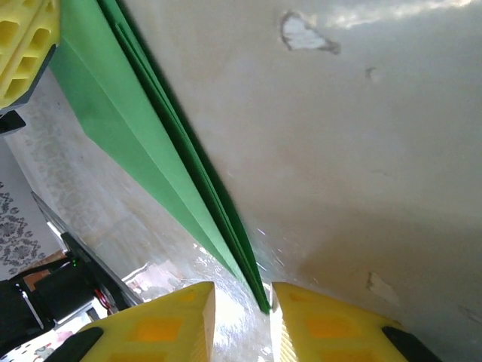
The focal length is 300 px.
(1) To reach the green sheet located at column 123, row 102, how far do I go left or right, up or down, forward or back?
Solution: Left by 4 centimetres, up by 5 centimetres and forward by 4 centimetres.
